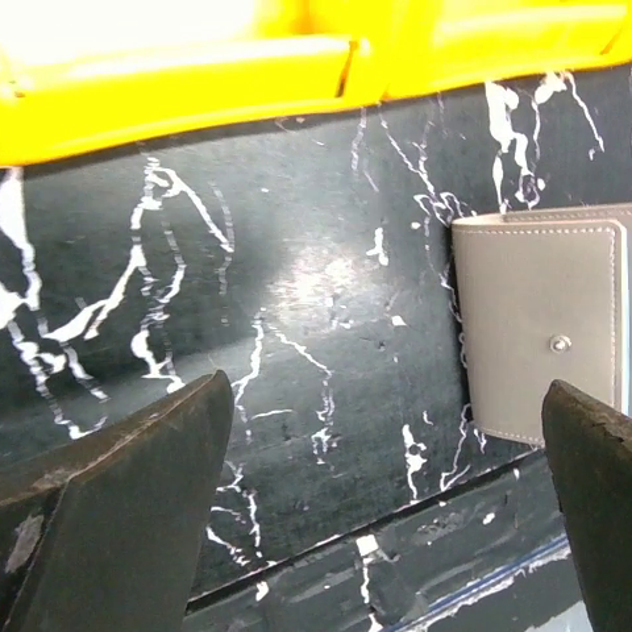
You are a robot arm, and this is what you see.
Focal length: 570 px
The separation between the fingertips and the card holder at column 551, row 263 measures 11.5 cm.
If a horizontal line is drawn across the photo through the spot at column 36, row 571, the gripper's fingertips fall above it.
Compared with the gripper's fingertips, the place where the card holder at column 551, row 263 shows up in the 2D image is higher.
